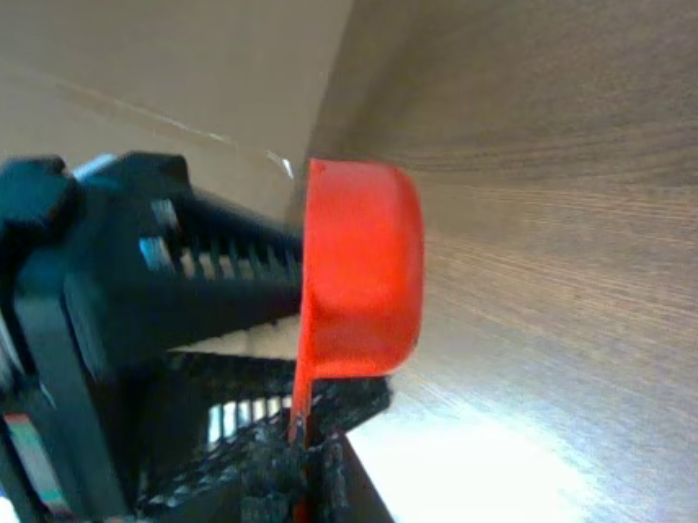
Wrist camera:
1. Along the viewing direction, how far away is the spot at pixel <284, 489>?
0.071 m.
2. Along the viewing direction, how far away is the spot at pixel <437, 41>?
0.570 m.
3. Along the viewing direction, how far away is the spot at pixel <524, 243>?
0.376 m.
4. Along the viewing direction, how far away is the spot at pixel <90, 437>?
0.114 m.
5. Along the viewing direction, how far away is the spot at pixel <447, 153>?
0.495 m.
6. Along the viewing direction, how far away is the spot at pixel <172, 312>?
0.114 m.
